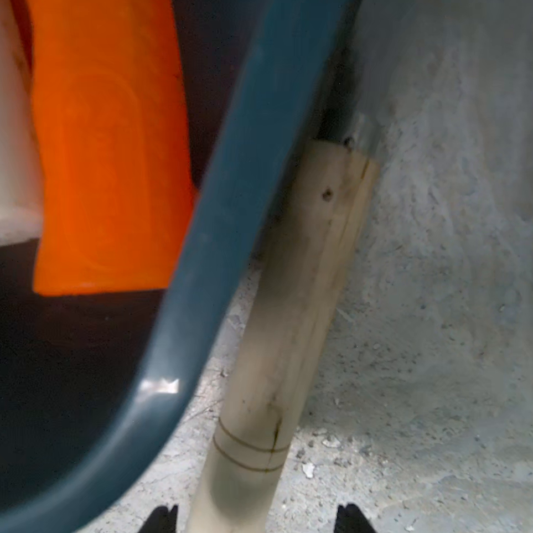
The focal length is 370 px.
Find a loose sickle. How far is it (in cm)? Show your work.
Pixel: (282, 341)
Endpoints: (237, 352), (313, 377)
Apparent size = sqrt((313 - 237)^2 + (377 - 352)^2) = 80 px
Real size: about 2.2 cm
Depth = focal length * real size / apparent size = 370 * 2.2 / 80 = 10.2 cm
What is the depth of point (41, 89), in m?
0.07
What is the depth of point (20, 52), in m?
0.08
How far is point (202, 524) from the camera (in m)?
0.11
